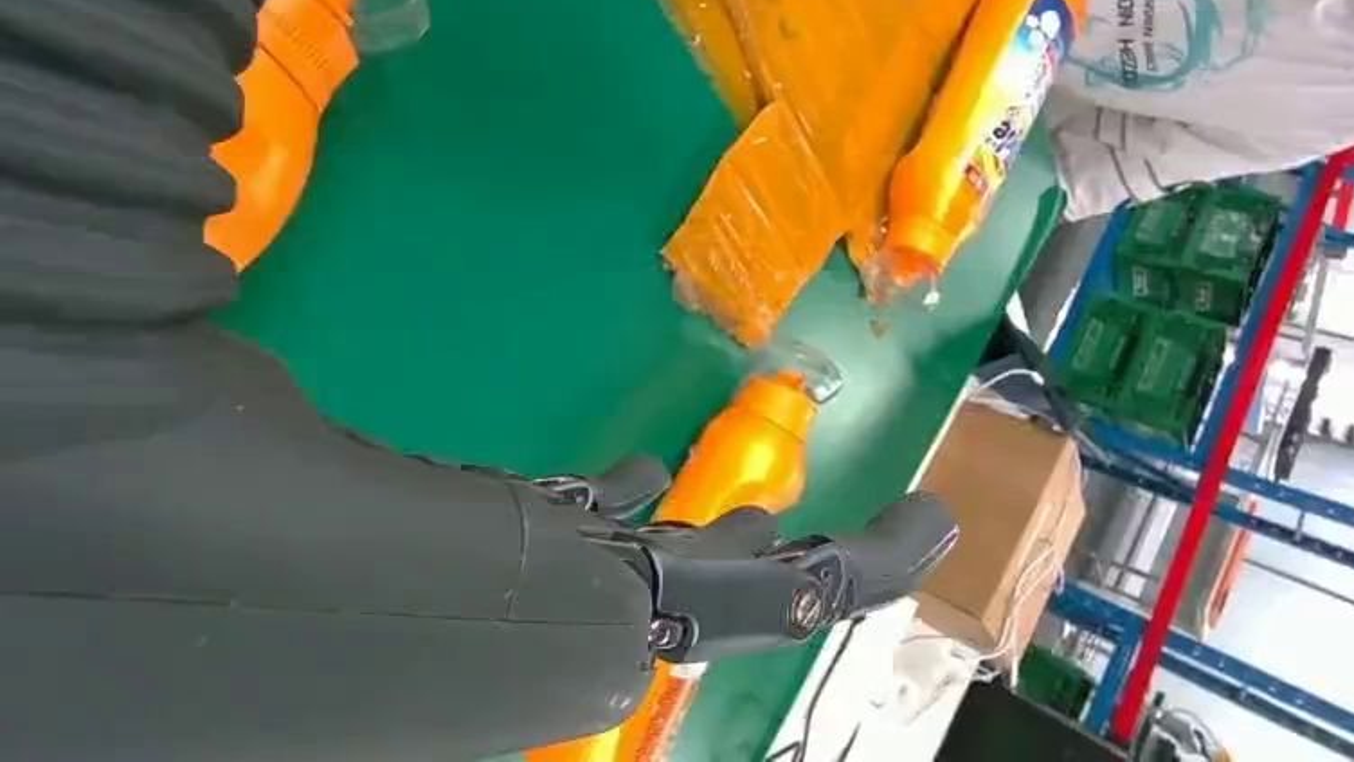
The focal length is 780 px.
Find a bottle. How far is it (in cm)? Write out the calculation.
Pixel: (1030, 9)
Edges: (931, 107), (1018, 150)
Span in the image = sqrt((1018 - 931)**2 + (150 - 107)**2) = 97 px
Real span ~ 7.5 cm
Depth = focal length * real span / span in the image = 780 * 7.5 / 97 = 60.3 cm
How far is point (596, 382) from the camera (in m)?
0.435
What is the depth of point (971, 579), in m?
0.754
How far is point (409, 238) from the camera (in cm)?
32.6
